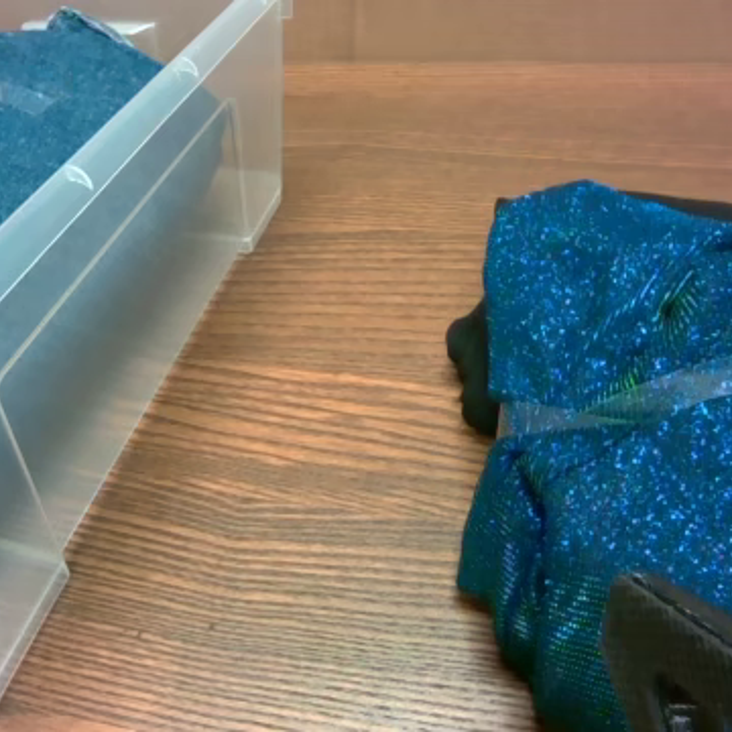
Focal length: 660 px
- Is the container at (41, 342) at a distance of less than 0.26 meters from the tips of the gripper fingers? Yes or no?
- yes
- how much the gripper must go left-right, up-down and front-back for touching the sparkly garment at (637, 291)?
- right 0.108 meters, then up 0.005 meters, then forward 0.129 meters
